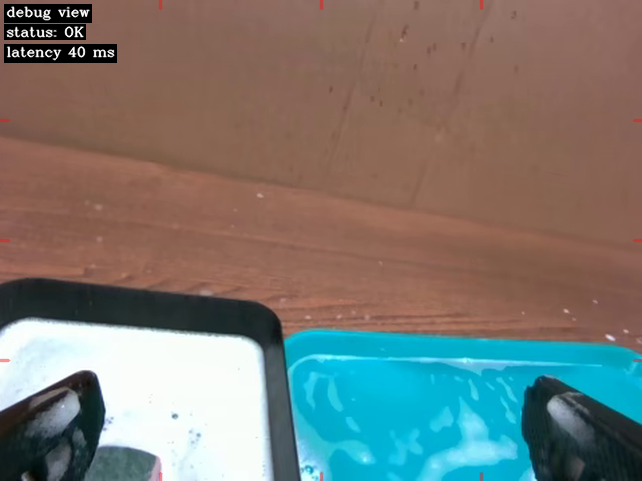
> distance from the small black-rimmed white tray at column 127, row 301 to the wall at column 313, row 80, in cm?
38.4 centimetres
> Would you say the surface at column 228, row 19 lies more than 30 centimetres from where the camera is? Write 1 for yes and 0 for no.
1
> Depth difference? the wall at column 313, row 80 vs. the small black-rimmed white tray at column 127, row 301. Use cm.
26.4 centimetres
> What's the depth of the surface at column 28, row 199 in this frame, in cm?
42.8 centimetres
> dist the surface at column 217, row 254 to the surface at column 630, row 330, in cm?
49.6 centimetres
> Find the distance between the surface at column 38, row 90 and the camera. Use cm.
52.1 centimetres
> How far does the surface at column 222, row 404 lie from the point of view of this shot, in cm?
28.1 centimetres
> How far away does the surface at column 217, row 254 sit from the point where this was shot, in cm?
43.5 centimetres
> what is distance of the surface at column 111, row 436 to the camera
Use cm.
24.1 centimetres
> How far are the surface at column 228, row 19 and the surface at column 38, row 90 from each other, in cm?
24.8 centimetres
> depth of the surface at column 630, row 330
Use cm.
52.4 centimetres
